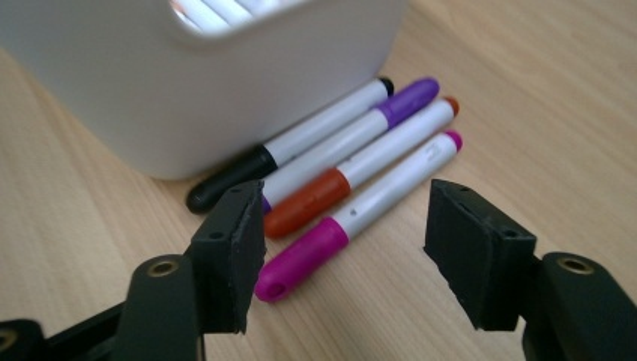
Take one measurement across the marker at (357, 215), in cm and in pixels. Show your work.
Actual size ≈ 1.4 cm
Opposite edges: (347, 203), (366, 225)
Size in the image = √((366 - 347)² + (225 - 203)²) = 29 px
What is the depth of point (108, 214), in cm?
16.2
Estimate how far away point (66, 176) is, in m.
0.170
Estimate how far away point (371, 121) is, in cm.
17.9
